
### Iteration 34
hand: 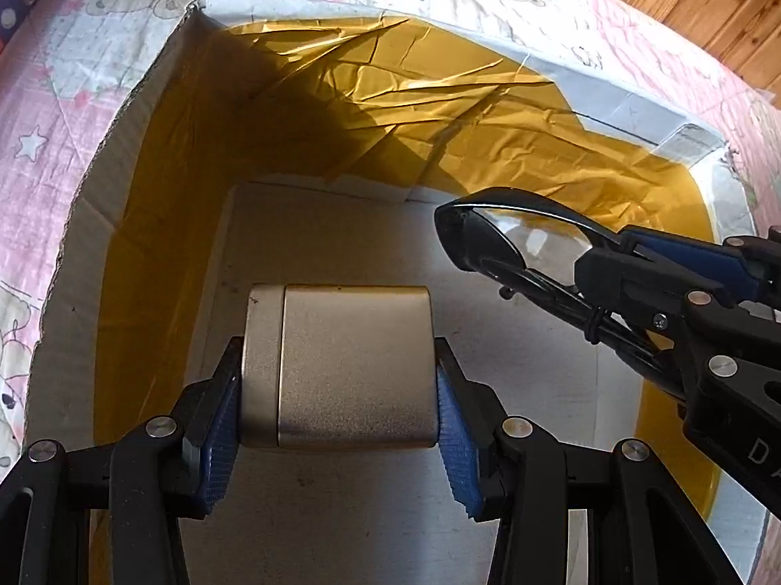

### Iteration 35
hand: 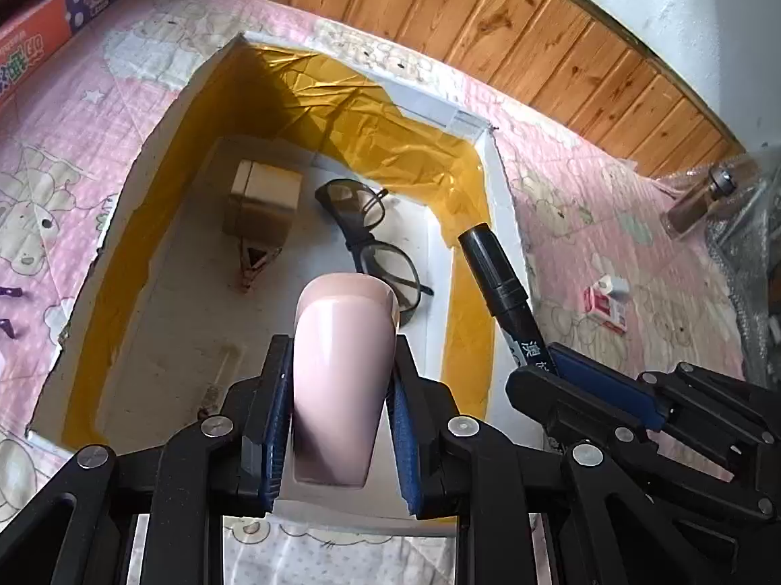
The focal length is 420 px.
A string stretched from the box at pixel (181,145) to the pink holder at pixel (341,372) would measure 219 mm.
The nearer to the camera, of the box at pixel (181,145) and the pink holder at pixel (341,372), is the pink holder.
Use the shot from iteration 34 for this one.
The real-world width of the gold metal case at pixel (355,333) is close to 49 mm.
